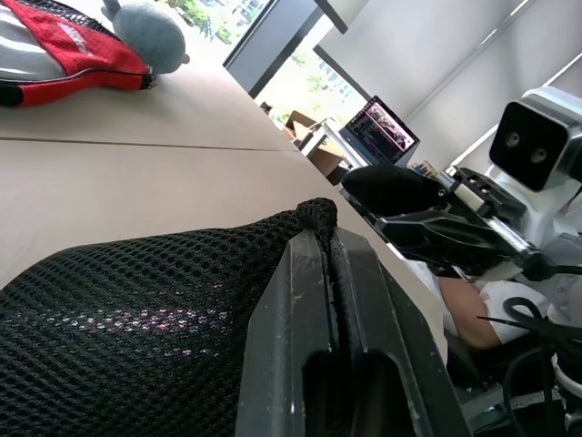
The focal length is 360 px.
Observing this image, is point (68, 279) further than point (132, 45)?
No

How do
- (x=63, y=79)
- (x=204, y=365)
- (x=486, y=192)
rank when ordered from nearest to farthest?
(x=204, y=365)
(x=486, y=192)
(x=63, y=79)

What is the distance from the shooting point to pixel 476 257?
18.4 cm

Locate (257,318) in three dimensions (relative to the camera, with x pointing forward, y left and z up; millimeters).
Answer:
(66, 6, -18)

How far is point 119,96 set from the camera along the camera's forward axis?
13.51 inches

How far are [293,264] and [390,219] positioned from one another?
0.332 feet

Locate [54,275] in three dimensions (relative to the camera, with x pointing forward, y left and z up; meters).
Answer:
(0.122, 0.081, -0.018)

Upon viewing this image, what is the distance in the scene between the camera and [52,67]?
26.8 centimetres

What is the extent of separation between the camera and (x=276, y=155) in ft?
1.833

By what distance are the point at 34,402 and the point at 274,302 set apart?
93 millimetres

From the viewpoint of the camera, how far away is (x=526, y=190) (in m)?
0.199

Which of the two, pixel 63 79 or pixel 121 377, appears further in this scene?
pixel 63 79

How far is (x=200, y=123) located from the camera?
436 millimetres

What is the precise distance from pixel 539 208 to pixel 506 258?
0.045 metres

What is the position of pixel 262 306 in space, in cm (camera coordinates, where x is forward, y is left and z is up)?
(6.7, 0.6, -1.6)

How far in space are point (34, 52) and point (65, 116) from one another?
50 millimetres

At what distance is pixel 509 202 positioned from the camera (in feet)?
0.655

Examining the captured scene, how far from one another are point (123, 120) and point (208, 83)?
279 millimetres

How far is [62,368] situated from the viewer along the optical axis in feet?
0.345

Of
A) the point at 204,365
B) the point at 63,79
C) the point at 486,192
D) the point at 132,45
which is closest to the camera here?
the point at 204,365

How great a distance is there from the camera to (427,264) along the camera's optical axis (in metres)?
0.195
